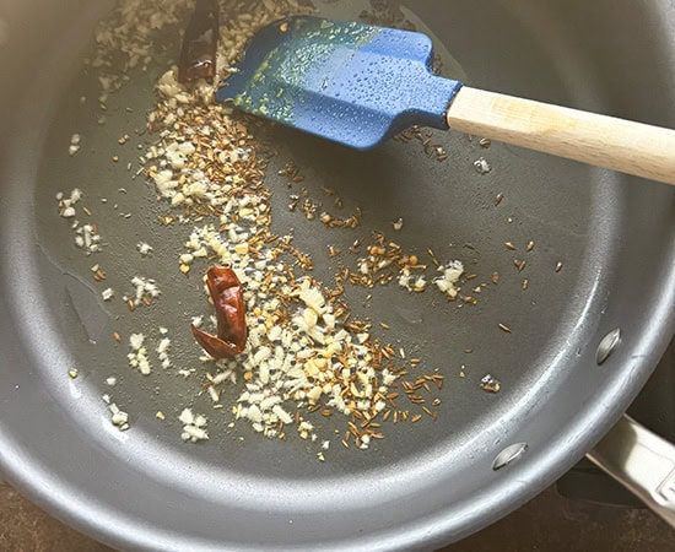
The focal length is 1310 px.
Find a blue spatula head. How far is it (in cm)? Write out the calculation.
Location: (341, 80)
Endpoints: (228, 77), (457, 90)
Apparent size = sqrt((457 - 228)**2 + (90 - 77)**2) = 229 px
Actual size ~ 9.4 cm
Depth = focal length * actual size / apparent size = 1310 * 9.4 / 229 = 53.8 cm
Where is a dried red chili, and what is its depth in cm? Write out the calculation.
Location: (225, 315)
Endpoints: (223, 357), (225, 269)
Apparent size = sqrt((225 - 223)**2 + (357 - 269)**2) = 88 px
Actual size ~ 3.6 cm
Depth = focal length * actual size / apparent size = 1310 * 3.6 / 88 = 53.6 cm
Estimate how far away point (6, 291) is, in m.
0.568
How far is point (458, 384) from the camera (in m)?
0.537
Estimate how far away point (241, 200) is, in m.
0.556
